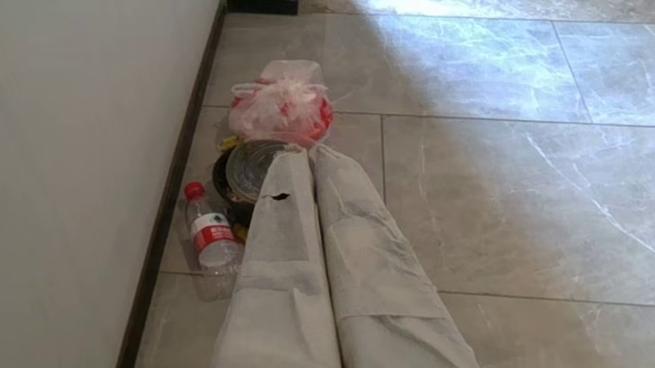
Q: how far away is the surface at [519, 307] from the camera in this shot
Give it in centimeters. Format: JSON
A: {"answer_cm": 89.3}
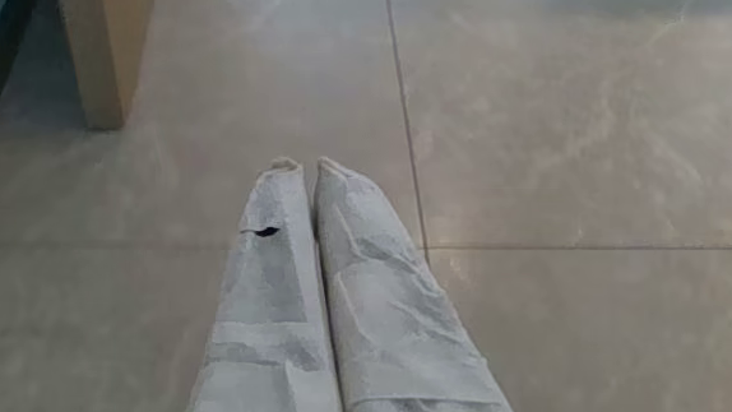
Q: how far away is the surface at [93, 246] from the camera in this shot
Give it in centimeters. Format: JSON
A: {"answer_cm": 97.8}
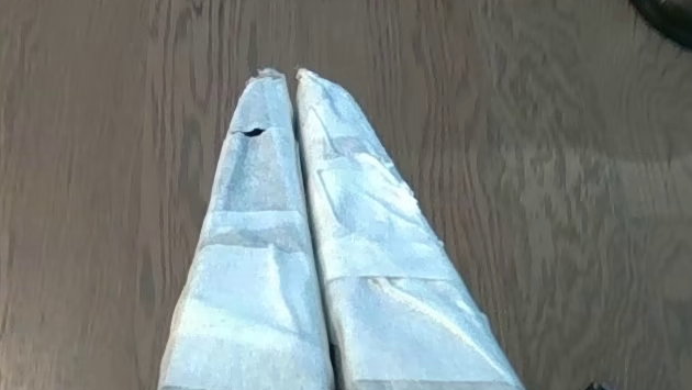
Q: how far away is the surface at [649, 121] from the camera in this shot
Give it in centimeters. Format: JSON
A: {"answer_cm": 84.5}
